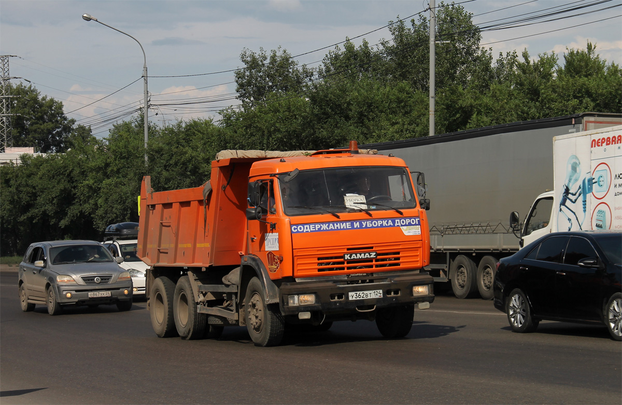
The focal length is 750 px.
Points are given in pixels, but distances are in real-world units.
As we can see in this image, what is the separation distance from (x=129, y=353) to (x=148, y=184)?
4.57 meters

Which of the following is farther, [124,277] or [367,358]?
[124,277]

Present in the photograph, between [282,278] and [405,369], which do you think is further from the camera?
[282,278]

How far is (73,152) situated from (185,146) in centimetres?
1712

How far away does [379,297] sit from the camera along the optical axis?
9.86 m

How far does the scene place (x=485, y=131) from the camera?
19375 mm

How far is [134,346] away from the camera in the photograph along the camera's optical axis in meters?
12.0

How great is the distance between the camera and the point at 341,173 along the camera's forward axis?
10250mm

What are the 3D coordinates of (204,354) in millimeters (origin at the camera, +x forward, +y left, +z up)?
(10570, 1510, -2152)

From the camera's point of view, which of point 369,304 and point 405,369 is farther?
point 369,304

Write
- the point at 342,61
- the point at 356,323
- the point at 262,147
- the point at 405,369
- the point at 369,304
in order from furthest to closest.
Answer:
the point at 342,61 → the point at 262,147 → the point at 356,323 → the point at 369,304 → the point at 405,369

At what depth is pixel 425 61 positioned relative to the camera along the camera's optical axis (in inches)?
2378

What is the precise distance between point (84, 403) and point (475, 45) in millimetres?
58806

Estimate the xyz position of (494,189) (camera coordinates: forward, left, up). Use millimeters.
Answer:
(19078, -4687, 331)

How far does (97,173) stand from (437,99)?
23.1 meters

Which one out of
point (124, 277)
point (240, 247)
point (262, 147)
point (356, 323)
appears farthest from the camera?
point (262, 147)

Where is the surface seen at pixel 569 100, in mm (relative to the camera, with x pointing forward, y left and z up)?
(32781, -11357, 4488)

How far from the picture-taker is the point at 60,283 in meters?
17.9

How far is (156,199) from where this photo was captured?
14.1 meters

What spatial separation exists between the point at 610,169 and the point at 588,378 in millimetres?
7274

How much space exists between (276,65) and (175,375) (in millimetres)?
66657

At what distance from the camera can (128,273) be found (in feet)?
63.1

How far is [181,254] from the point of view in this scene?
1279 cm
